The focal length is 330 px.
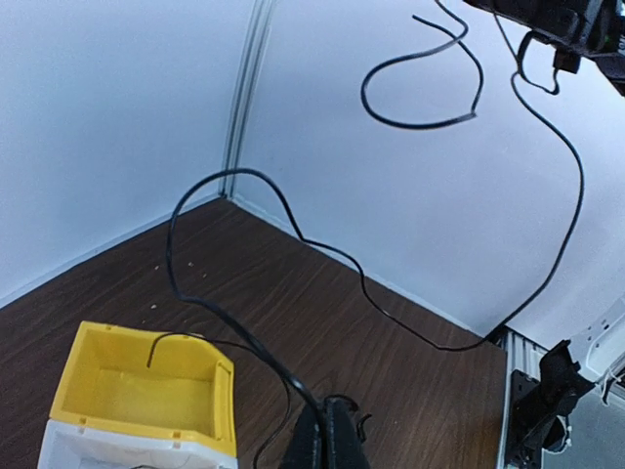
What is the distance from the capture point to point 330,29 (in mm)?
529

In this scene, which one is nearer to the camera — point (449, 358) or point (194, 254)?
point (449, 358)

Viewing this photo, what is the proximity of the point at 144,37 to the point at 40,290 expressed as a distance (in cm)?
41.9

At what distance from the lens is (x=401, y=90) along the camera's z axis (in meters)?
0.52

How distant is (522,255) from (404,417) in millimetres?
367

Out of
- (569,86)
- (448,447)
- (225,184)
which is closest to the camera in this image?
(448,447)

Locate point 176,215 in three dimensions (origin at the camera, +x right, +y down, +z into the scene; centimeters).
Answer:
(-28.4, -5.8, 60.2)

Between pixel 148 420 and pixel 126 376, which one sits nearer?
pixel 148 420

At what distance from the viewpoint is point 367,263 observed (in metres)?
0.70

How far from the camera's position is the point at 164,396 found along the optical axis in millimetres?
328

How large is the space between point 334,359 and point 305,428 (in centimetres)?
39.4

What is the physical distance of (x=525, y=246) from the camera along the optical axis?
20.70 inches

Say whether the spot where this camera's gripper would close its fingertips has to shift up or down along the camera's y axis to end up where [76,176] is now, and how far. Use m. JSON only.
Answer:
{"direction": "up", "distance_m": 0.159}

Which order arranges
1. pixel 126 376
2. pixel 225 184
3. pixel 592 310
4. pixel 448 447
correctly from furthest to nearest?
1. pixel 225 184
2. pixel 592 310
3. pixel 448 447
4. pixel 126 376

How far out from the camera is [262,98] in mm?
652

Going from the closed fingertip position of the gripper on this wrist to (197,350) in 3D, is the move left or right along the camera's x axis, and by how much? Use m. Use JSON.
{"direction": "left", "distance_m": 0.136}

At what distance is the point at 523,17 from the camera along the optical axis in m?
0.14

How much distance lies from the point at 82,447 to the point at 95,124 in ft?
1.42

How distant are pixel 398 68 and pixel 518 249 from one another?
391mm

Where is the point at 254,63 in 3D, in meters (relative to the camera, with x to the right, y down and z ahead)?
(-0.140, -0.381, 0.613)

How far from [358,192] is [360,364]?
33.5 centimetres

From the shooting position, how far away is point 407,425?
0.38 m

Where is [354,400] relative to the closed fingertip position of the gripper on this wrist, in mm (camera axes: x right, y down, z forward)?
(44, 152, 308)

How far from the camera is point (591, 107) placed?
0.38 meters

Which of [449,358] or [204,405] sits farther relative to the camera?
[449,358]

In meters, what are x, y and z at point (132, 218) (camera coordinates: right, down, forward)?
(-0.358, -0.050, 0.553)

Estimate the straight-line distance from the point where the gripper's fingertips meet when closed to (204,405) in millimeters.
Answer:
311
